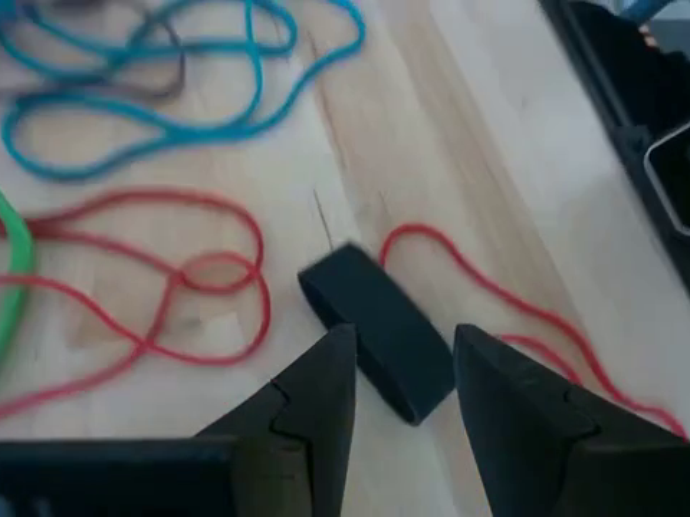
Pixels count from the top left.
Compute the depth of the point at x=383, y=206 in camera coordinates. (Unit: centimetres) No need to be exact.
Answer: The camera is 16 centimetres from the point at x=383, y=206.
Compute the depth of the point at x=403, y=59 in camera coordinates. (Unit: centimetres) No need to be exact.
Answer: The camera is 19 centimetres from the point at x=403, y=59.
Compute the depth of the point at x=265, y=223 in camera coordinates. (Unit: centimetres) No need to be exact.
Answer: The camera is 15 centimetres from the point at x=265, y=223.
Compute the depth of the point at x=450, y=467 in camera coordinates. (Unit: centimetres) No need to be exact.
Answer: The camera is 14 centimetres from the point at x=450, y=467.
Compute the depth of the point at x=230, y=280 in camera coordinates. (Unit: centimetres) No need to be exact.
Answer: The camera is 14 centimetres from the point at x=230, y=280.
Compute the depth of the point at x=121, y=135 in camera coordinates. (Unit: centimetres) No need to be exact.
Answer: The camera is 14 centimetres from the point at x=121, y=135.
